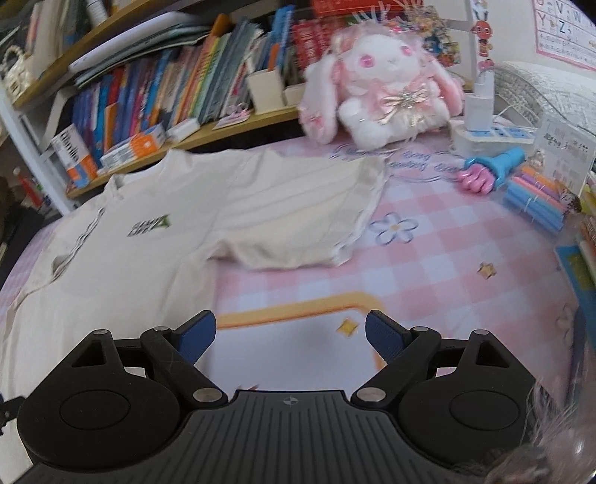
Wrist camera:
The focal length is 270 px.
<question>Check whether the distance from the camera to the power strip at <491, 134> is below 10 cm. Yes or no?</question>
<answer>No</answer>
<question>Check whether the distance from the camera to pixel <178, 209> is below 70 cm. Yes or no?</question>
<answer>Yes</answer>
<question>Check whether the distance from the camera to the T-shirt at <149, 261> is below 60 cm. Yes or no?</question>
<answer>Yes</answer>
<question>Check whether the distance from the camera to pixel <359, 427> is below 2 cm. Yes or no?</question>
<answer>No</answer>
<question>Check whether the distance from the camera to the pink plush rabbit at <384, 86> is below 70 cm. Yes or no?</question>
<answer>Yes</answer>
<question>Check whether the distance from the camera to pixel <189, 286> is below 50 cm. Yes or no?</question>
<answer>Yes</answer>
